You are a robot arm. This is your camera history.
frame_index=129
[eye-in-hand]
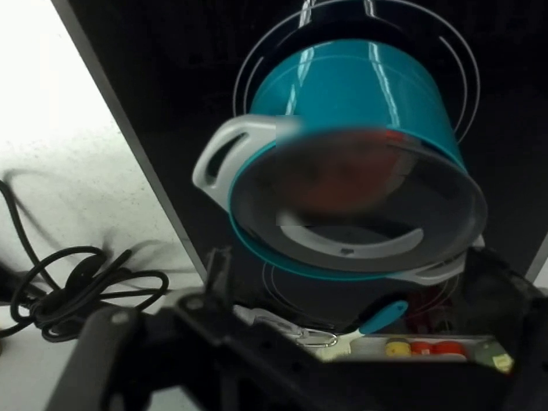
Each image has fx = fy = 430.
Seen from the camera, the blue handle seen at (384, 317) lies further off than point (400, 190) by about 24.5 centimetres.
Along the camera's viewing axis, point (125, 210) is 35.5 centimetres out.
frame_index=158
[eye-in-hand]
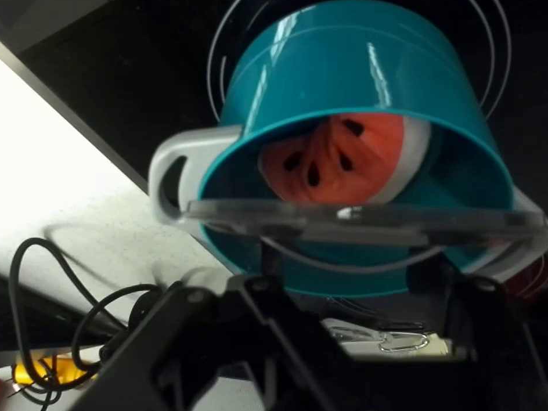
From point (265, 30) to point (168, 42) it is 4.5 centimetres.
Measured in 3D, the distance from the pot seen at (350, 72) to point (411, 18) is 5.1 centimetres.
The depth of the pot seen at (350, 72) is 12.5 centimetres.
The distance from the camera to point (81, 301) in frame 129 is 32.7 centimetres.
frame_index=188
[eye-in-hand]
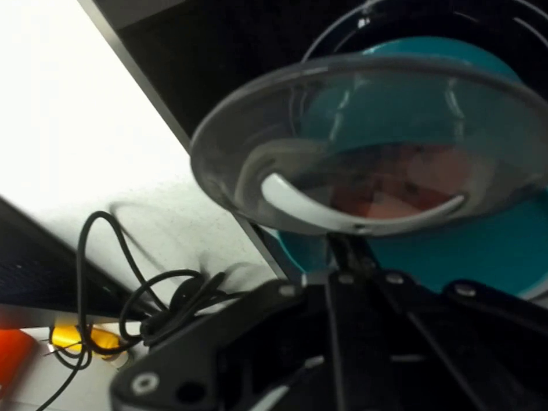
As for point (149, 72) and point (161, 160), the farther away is point (161, 160).
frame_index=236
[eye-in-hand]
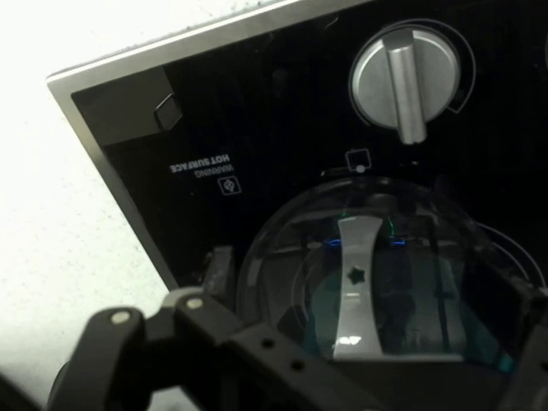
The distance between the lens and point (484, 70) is 17.2 centimetres.
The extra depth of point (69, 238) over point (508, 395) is 20.2 centimetres.
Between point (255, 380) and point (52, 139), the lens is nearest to point (255, 380).
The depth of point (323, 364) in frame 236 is 8.5 centimetres.
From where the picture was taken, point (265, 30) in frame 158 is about 18.6 centimetres away.
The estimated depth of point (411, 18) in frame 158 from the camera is 15.7 centimetres.
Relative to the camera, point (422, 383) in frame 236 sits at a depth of 8.9 centimetres.
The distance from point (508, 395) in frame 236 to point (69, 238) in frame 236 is 26.8 centimetres.
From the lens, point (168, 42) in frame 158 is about 19.4 centimetres away.
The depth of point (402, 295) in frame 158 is 38.0 centimetres.
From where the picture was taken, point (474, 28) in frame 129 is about 21.1 centimetres away.
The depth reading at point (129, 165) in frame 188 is 32.3 centimetres.
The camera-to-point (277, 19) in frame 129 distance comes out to 21.5 centimetres.
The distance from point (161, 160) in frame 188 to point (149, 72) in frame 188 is 7.9 centimetres.
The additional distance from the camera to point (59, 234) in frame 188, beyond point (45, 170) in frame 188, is 8.5 centimetres.
